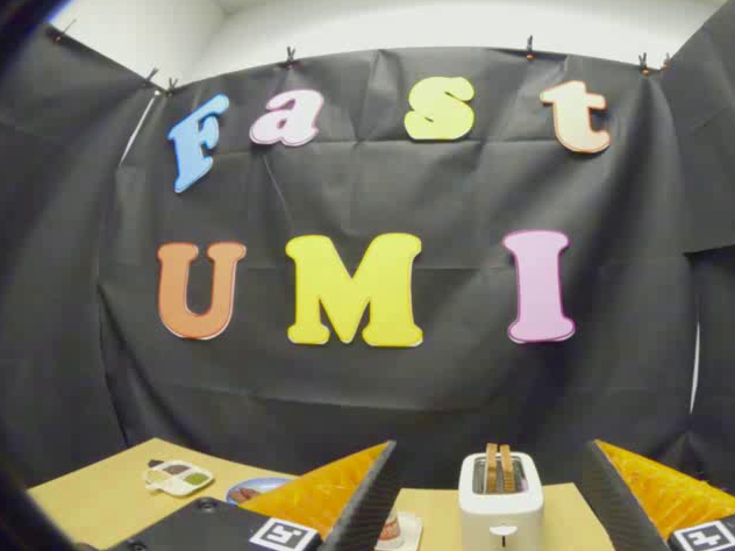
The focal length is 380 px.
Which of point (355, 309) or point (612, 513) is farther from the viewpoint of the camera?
point (355, 309)

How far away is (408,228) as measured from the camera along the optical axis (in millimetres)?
874

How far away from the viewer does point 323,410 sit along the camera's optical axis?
0.858 meters

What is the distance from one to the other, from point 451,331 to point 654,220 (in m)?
0.579

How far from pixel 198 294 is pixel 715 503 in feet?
3.552

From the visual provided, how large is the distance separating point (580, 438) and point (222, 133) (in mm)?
1391

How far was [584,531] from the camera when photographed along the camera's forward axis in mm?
412

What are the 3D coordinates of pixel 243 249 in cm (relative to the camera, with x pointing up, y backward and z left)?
(7.7, -95.3, 33.6)

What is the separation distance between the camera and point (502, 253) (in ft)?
2.685

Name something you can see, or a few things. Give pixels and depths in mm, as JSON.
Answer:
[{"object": "white toaster", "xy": [501, 522], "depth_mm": 364}, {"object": "booth wall", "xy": [443, 392], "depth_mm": 797}]

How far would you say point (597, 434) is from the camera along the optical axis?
2.273 feet

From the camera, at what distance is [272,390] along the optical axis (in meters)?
0.894

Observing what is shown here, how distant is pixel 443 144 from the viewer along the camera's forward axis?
888 mm

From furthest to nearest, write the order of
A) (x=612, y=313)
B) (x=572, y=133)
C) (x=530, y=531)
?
(x=572, y=133), (x=612, y=313), (x=530, y=531)

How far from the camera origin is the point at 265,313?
36.24 inches

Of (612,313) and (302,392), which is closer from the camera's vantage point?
(612,313)

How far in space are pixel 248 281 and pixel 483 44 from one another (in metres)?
1.051

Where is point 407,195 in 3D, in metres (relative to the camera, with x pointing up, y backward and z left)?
(0.218, -0.882, -0.089)
